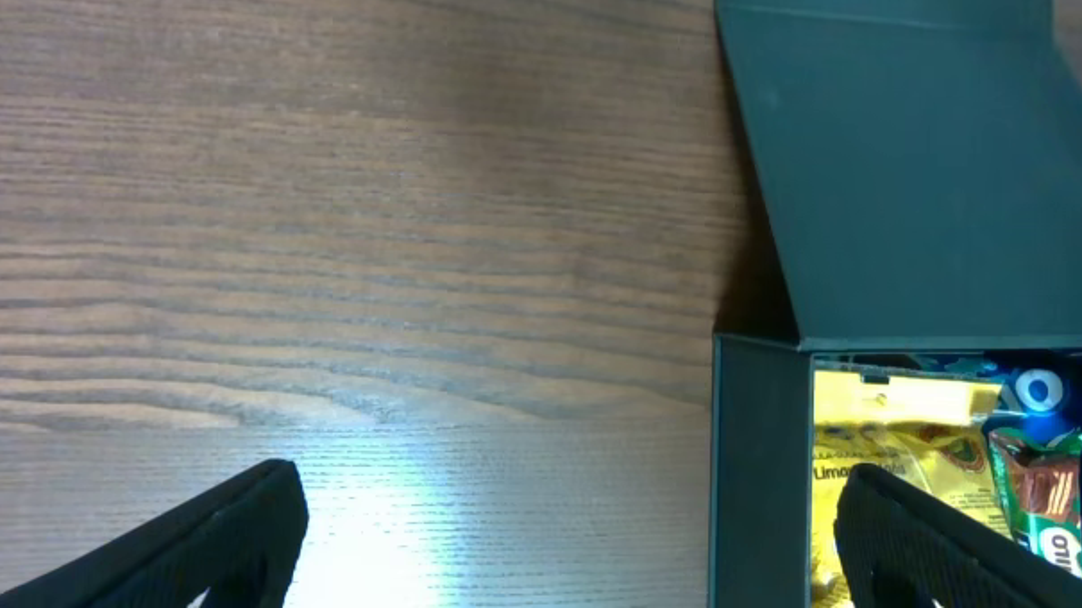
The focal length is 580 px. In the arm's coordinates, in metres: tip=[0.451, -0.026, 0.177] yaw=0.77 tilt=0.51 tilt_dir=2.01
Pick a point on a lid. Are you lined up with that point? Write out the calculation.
Lid: at (948, 186)
Where the gripper would land: (494, 365)
Error right in the picture ≈ 0.197 m
Error up in the picture ≈ 0.083 m
Picture right, in the arm's axes = (cos(yaw), sin(yaw)) = (cos(0.77), sin(0.77)) = (0.718, 0.696)
Picture up, in the arm's axes = (-sin(yaw), cos(yaw)) = (-0.696, 0.718)
Move = error right × picture right + error up × picture up = 0.197 × (0.718, 0.696) + 0.083 × (-0.696, 0.718) = (0.084, 0.197) m
New position = tip + move = (0.451, -0.026) + (0.084, 0.197) = (0.535, 0.171) m
Distance to move = √(0.084² + 0.197²) = 0.214 m
Lined up (within 0.02 m)? 0.214 ≥ 0.02, so no
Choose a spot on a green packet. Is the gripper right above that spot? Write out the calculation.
Green packet: at (1036, 471)
Where the gripper would land: (494, 365)
Error right in the picture ≈ 0.213 m
Error up in the picture ≈ -0.037 m
Picture right, in the arm's axes = (cos(yaw), sin(yaw)) = (cos(0.77), sin(0.77)) = (0.718, 0.696)
Picture up, in the arm's axes = (-sin(yaw), cos(yaw)) = (-0.696, 0.718)
Move = error right × picture right + error up × picture up = 0.213 × (0.718, 0.696) + (-0.037) × (-0.696, 0.718) = (0.179, 0.122) m
New position = tip + move = (0.451, -0.026) + (0.179, 0.122) = (0.630, 0.096) m
Distance to move = √(0.179² + 0.122²) = 0.217 m
Lined up (within 0.02 m)? 0.217 ≥ 0.02, so no
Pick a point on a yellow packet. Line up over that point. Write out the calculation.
Yellow packet: at (932, 453)
Where the gripper would land: (494, 365)
Error right in the picture ≈ 0.180 m
Error up in the picture ≈ -0.033 m
Picture right, in the arm's axes = (cos(yaw), sin(yaw)) = (cos(0.77), sin(0.77)) = (0.718, 0.696)
Picture up, in the arm's axes = (-sin(yaw), cos(yaw)) = (-0.696, 0.718)
Move = error right × picture right + error up × picture up = 0.180 × (0.718, 0.696) + (-0.033) × (-0.696, 0.718) = (0.152, 0.102) m
New position = tip + move = (0.451, -0.026) + (0.152, 0.102) = (0.603, 0.076) m
Distance to move = √(0.152² + 0.102²) = 0.183 m
Already lined up (within 0.02 m)? 0.183 ≥ 0.02, so no
